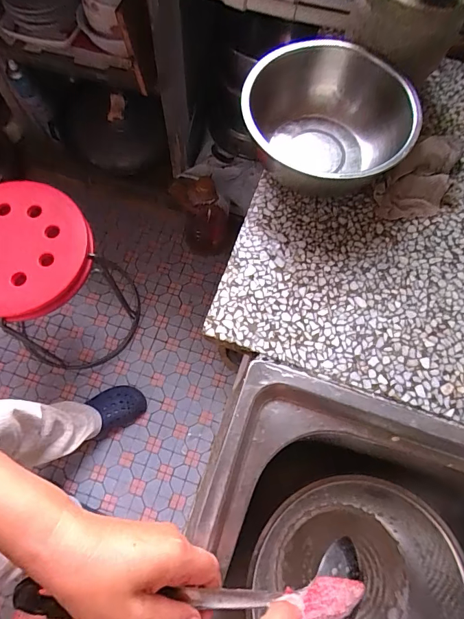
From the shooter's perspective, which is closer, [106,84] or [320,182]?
[320,182]

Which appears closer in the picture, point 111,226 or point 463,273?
point 463,273

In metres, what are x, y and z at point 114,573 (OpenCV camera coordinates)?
(-0.077, 0.174, 0.251)

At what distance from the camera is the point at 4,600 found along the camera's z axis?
97.1cm

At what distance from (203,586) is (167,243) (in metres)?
1.088

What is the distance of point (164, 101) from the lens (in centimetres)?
100.7

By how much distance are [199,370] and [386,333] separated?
2.737 feet

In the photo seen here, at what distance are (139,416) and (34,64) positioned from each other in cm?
104.4

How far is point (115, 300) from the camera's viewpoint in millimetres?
1229

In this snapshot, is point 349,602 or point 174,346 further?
point 174,346

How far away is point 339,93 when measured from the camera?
45.4 centimetres

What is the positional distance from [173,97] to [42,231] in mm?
488

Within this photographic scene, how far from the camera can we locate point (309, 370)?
39.4cm

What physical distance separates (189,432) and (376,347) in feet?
2.719

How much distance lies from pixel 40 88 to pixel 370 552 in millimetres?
1426

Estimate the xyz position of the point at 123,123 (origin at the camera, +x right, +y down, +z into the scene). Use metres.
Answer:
(-0.335, -0.576, 1.185)

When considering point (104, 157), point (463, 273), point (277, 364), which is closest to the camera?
point (277, 364)

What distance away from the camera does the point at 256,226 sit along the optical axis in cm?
44.7

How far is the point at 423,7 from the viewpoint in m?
0.380

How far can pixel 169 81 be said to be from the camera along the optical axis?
92.4 cm

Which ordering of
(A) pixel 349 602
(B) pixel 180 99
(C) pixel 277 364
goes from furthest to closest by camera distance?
(B) pixel 180 99, (C) pixel 277 364, (A) pixel 349 602

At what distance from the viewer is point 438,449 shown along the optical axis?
0.372 meters

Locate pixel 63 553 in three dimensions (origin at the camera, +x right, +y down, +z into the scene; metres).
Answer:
(-0.109, 0.158, 0.248)
